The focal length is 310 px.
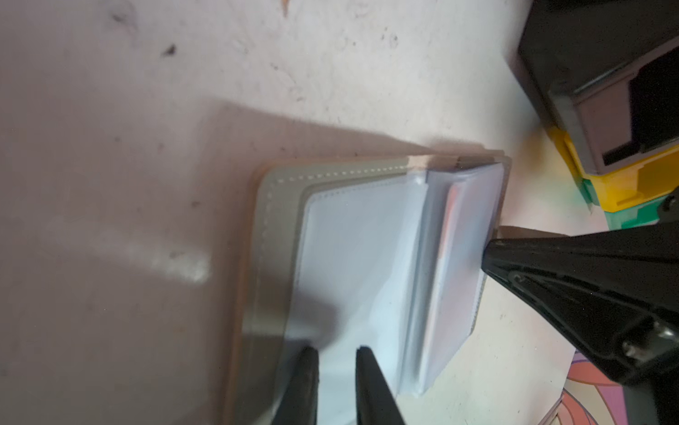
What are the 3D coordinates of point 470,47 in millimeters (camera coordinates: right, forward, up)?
(52, 119, 62)

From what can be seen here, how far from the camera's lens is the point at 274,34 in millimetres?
67

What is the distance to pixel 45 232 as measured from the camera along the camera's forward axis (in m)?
0.052

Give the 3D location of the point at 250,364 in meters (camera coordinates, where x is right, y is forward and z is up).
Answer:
(-0.024, 0.083, -0.038)

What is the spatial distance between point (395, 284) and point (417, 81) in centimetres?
6.9

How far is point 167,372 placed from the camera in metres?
0.075

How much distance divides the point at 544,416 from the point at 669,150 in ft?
1.806

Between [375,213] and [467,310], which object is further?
[467,310]

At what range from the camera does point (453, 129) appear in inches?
4.95

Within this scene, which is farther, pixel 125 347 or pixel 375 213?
pixel 375 213

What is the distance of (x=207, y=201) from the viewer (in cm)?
6.9

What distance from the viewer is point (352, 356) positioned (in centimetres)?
11.5

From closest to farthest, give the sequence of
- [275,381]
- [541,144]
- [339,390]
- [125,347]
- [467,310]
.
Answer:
[125,347] < [275,381] < [339,390] < [467,310] < [541,144]

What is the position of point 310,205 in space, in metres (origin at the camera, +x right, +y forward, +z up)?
(-0.008, 0.081, 0.002)

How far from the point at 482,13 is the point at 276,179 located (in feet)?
0.358

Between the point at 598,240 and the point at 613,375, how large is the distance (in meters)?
0.063

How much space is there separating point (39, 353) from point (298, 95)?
0.071 m

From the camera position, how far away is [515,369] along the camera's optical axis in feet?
1.064

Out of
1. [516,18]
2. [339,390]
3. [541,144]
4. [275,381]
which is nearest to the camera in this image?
[275,381]

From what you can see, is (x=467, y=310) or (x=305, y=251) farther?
(x=467, y=310)

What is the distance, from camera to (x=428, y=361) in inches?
5.37

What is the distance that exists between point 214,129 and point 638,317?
7.06 inches

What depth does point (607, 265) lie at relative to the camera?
0.432 ft
